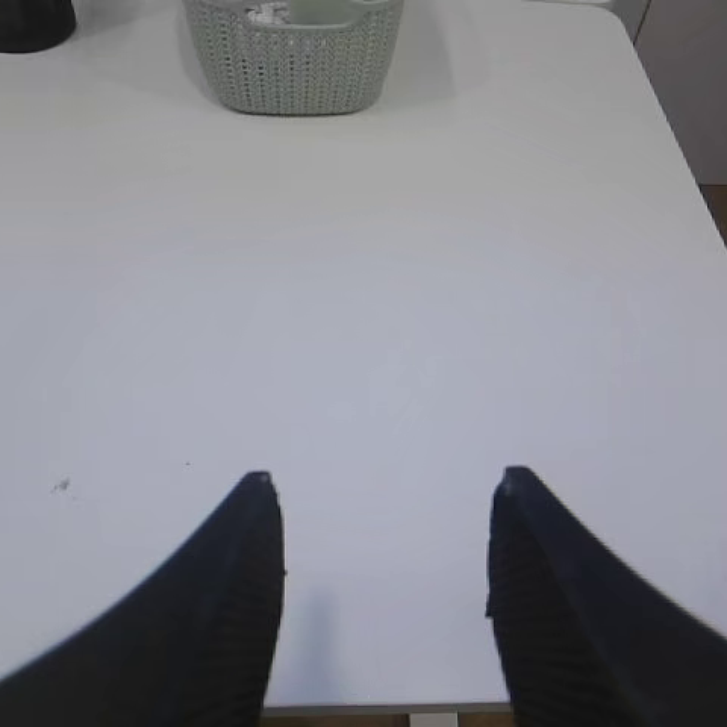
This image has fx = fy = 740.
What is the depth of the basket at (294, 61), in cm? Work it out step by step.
Physical size ≈ 13.4 cm
Opposite edges: (197, 58), (391, 58)
Size in the image = 391 - 197 = 194 px
Depth = focal length × physical size / size in the image = 740 × 13.4 / 194 = 51.1 cm
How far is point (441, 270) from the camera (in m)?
0.462
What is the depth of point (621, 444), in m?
0.394
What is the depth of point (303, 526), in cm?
35.0
